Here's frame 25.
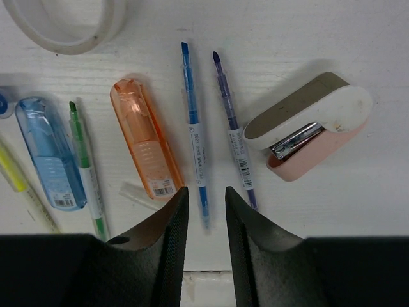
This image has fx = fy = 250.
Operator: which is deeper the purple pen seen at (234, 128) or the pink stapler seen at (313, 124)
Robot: purple pen
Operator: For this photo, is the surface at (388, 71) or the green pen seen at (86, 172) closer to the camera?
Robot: surface at (388, 71)
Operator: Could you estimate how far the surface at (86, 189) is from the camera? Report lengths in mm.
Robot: 179
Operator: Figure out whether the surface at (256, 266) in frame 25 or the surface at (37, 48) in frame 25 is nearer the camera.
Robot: surface at (256, 266) in frame 25
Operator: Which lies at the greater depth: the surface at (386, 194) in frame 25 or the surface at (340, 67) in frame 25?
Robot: surface at (386, 194) in frame 25
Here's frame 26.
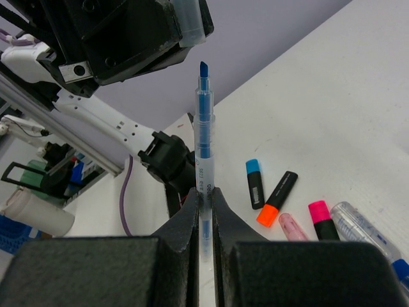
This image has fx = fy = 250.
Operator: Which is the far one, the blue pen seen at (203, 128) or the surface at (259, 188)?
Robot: surface at (259, 188)
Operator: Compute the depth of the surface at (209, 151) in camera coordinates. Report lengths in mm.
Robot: 122
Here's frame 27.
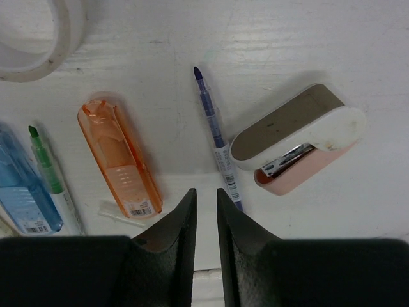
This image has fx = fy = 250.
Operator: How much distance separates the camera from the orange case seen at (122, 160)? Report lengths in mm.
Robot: 137
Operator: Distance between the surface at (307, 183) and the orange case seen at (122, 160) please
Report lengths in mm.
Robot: 126
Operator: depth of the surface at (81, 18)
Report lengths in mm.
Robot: 99
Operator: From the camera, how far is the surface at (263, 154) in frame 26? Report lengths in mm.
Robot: 517
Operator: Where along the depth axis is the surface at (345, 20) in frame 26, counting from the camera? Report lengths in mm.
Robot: 625
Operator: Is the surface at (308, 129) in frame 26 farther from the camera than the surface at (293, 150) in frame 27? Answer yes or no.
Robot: Yes.
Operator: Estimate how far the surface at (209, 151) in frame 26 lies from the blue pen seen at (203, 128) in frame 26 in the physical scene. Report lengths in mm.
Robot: 13
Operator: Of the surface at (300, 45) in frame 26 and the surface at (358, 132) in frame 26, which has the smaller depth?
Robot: surface at (358, 132) in frame 26
